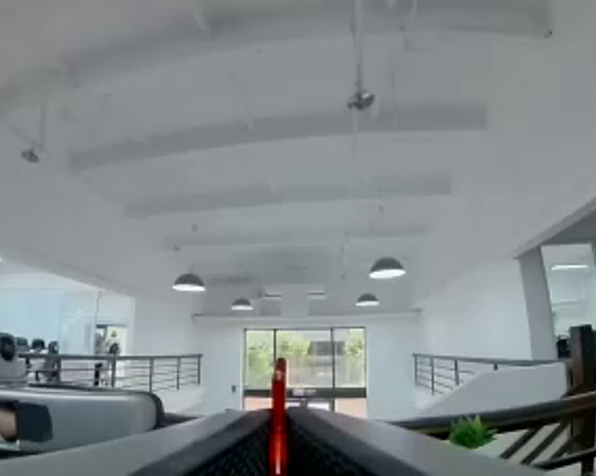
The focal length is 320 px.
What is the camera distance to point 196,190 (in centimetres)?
511.3

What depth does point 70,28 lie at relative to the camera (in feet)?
7.143

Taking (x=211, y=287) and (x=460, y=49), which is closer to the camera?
(x=460, y=49)

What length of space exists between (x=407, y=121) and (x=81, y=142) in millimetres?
4288

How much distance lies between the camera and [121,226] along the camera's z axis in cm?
547.5

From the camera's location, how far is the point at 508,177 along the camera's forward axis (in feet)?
10.693

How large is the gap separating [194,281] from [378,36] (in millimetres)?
4263

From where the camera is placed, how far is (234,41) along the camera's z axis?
2.456m

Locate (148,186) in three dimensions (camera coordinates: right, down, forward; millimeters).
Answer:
(-2446, -869, 4906)

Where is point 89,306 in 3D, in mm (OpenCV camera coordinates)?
(-4164, 1338, 5558)

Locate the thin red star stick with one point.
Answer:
[276,453]

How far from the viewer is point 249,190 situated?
528.0 centimetres

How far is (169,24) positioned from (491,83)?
3.315 m

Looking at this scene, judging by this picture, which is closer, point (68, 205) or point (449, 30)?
point (449, 30)

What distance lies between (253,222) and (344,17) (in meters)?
4.139

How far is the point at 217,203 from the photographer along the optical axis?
5.280 m

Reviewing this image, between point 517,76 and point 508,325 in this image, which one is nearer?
point 517,76

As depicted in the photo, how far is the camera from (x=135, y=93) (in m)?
3.141
